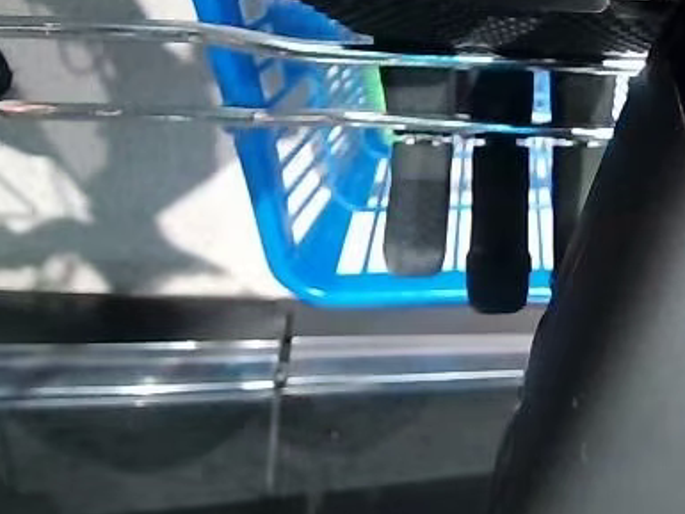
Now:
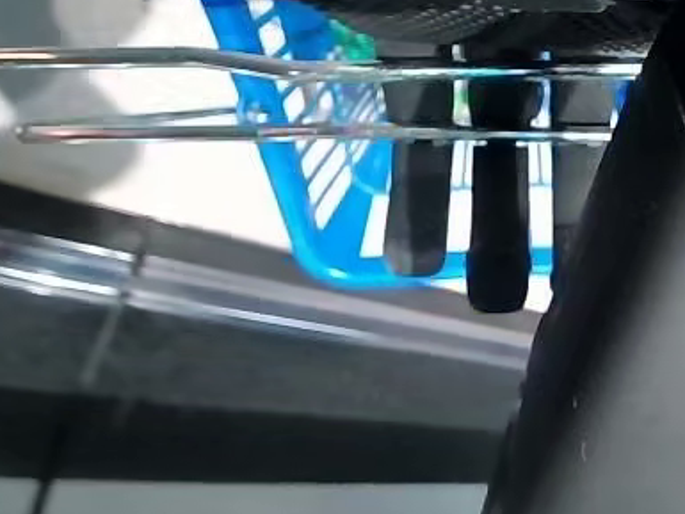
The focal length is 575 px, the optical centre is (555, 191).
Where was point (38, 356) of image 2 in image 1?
[218, 467]
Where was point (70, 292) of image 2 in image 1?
[229, 394]
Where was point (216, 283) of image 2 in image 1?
[367, 353]
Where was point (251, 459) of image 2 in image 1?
out of view
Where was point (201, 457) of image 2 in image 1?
out of view
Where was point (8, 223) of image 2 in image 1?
[157, 338]
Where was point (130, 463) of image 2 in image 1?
out of view
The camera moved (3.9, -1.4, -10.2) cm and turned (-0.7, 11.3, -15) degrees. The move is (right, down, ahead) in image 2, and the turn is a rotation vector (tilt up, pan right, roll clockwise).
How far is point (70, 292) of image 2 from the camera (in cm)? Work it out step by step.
Same point in image 1: (229, 394)
Lens distortion: small
With the camera's turn undone = (229, 394) rotated by (0.7, -11.3, 15) degrees = (10, 296)
Disparity in x = 10 - 70 = -60 px
Pixels from centre = 10 - 555 = -545 px
Depth = (focal length * move right - pixels from centre * move ahead) / disparity = (575 * 3.9 - (-545) * (-10.2)) / (-60) = (2242.5 - 5559) / (-60) = -3316.5 / (-60) = 55.3 cm
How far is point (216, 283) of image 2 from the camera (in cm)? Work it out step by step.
Same point in image 1: (367, 353)
Lens distortion: small
With the camera's turn undone = (367, 353) rotated by (0.7, -11.3, 15) degrees = (193, 286)
Disparity in x = 193 - 216 = -23 px
Pixels from centre = 193 - 555 = -362 px
Depth = (focal length * move right - pixels from centre * move ahead) / disparity = (575 * 3.9 - (-362) * (-10.2)) / (-23) = (2242.5 - 3692.4) / (-23) = -1449.9 / (-23) = 63.0 cm
